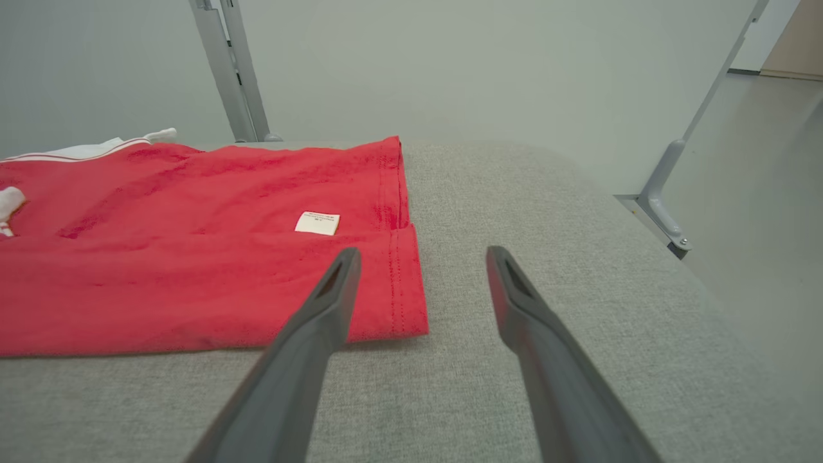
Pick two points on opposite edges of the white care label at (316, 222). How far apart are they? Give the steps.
True span ≈ 3.0 cm
Opposite edges: (297, 220), (337, 225)
Span in the image = sqrt((337 - 297)^2 + (225 - 220)^2) = 40 px
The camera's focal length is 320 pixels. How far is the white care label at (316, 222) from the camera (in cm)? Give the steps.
Distance from the camera = focal length * true span / span in the image = 320 * 3.0 / 40 = 24.0 cm
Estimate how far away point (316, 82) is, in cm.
60.6
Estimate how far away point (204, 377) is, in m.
0.155
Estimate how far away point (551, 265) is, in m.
0.229
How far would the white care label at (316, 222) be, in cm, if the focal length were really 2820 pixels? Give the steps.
Distance from the camera = focal length * true span / span in the image = 2820 * 3.0 / 40 = 211.5 cm
